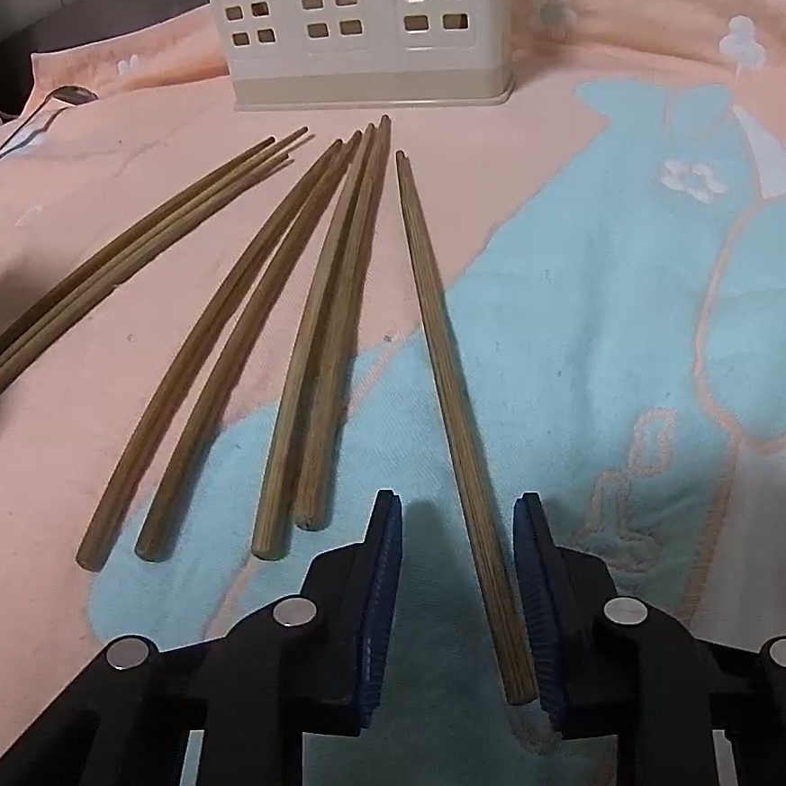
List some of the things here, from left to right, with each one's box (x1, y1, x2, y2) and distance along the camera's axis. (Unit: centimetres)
wooden chopstick: [250, 125, 375, 560]; 13.1 cm
wooden chopstick: [293, 116, 391, 530]; 15.7 cm
wooden chopstick: [395, 151, 538, 705]; 11.0 cm

